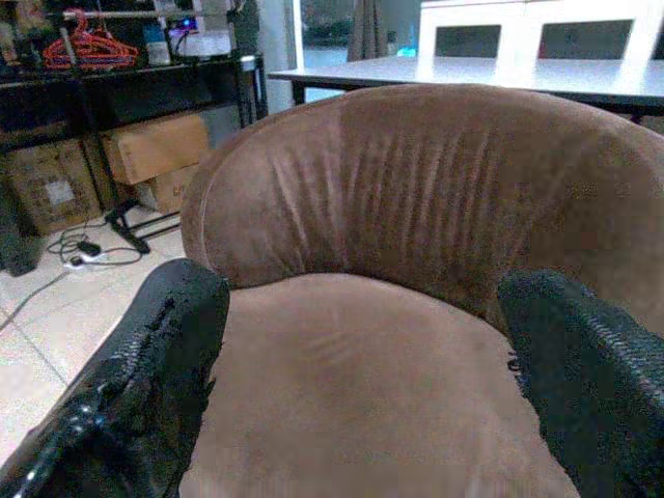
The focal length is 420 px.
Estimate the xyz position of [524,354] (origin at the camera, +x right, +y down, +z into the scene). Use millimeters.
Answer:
(44, 25, 95)

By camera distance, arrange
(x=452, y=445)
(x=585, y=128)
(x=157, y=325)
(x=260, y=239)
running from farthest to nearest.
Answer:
(x=260, y=239) → (x=585, y=128) → (x=452, y=445) → (x=157, y=325)

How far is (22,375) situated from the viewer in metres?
1.196

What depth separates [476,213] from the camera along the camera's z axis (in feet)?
2.329

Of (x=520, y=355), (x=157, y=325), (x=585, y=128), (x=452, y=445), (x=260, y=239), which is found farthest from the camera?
(x=260, y=239)

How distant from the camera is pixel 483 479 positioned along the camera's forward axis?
0.473m

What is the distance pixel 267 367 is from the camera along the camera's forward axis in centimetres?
60.9

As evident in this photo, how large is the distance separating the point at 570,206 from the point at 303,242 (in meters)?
0.483

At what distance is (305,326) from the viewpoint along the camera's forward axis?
2.282 feet

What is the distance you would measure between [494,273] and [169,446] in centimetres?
69.6

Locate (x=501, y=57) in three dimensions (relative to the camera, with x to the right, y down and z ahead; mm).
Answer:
(552, -609, 1359)

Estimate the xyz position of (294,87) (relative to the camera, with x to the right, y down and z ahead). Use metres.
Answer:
(-0.106, -0.445, 1.188)

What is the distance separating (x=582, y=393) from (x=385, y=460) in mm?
470

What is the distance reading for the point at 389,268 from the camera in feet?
2.726

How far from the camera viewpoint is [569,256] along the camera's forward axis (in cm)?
56.2

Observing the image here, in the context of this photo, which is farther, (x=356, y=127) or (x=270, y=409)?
(x=356, y=127)

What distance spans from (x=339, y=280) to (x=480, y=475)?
45.6cm

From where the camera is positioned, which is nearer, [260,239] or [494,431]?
[494,431]

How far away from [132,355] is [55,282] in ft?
6.174

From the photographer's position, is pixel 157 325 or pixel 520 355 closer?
pixel 157 325

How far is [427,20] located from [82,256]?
63.12 inches

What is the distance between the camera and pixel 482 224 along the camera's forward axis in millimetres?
702

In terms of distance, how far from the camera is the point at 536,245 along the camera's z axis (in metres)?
0.626
